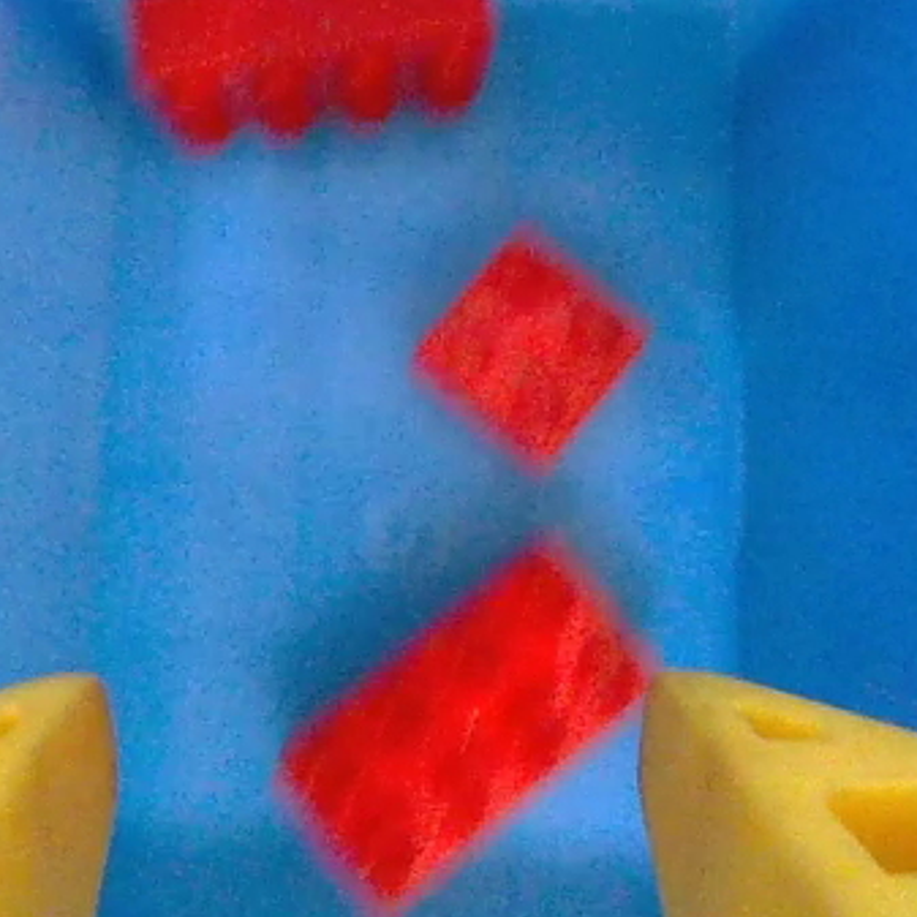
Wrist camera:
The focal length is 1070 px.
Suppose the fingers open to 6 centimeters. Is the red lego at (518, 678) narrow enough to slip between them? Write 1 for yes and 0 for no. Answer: 1
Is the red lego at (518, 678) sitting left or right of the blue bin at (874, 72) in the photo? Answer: left
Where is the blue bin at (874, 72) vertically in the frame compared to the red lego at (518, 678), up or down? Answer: up
